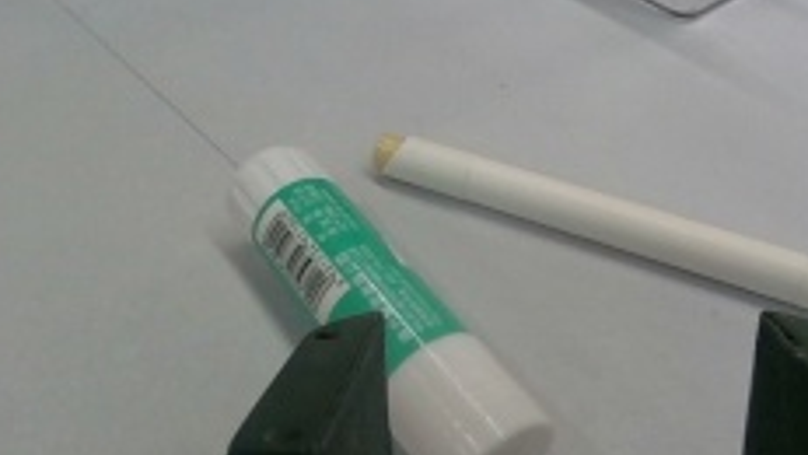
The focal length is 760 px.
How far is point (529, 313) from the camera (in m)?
0.188
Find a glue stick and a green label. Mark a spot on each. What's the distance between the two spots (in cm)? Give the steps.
Glue stick: at (470, 425), depth ≈ 13.9 cm
Green label: at (337, 264), depth ≈ 16.0 cm
Gap in the image plane ≈ 4.2 cm
Depth gap = 16.0 - 13.9 = 2.1 cm
Straight-line distance = sqrt(gap in the image plane^2 + depth gap^2) = sqrt(4.2^2 + 2.1^2) = 4.7 cm
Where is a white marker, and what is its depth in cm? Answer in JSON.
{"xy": [785, 274], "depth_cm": 19.0}
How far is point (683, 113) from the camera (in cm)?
24.5
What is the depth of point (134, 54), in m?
0.244
